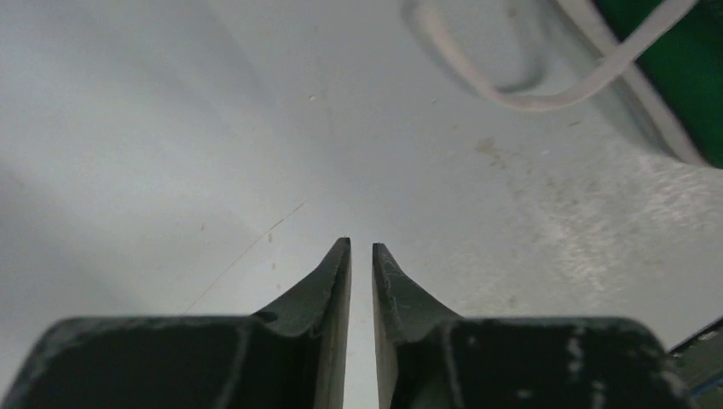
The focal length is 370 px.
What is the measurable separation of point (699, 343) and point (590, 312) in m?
0.13

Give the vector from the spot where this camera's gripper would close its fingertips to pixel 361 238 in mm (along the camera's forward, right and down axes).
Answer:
(77, 1, 2)

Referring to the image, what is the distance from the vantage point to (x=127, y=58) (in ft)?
0.56

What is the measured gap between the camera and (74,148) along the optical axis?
0.18 metres

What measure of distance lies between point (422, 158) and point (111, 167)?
0.17 m

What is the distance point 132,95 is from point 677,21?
0.857 feet

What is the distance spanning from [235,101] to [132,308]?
0.14m

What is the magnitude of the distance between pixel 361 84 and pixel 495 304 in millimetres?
181

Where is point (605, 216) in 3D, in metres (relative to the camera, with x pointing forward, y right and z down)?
(0.250, 0.166, 0.008)

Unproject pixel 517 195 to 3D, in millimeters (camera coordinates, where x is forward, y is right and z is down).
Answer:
(232, 98, -6)

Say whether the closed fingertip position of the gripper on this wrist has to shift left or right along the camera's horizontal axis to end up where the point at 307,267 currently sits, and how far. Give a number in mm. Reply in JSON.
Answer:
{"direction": "left", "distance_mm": 33}

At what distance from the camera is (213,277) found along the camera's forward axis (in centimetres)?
22.1

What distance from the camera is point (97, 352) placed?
3.2cm

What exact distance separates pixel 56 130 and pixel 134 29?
64 mm

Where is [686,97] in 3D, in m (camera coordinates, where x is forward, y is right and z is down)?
(0.196, 0.174, -0.058)

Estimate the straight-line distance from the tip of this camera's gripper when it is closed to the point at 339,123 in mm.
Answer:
79

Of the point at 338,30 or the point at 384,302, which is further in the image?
the point at 338,30

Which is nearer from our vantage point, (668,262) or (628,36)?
(628,36)

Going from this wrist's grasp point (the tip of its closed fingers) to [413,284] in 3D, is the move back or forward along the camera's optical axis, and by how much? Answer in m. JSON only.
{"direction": "back", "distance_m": 0.053}

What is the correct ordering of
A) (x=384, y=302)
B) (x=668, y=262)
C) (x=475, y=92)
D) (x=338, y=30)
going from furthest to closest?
(x=668, y=262), (x=475, y=92), (x=338, y=30), (x=384, y=302)

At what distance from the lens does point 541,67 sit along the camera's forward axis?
203 mm

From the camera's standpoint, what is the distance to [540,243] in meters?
0.25

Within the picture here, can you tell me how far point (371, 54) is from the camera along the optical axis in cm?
18.7

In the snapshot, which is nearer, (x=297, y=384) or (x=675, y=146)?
(x=297, y=384)

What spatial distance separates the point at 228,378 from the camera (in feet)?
0.10

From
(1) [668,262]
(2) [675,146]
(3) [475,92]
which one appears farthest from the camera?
(1) [668,262]

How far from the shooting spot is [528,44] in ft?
0.65
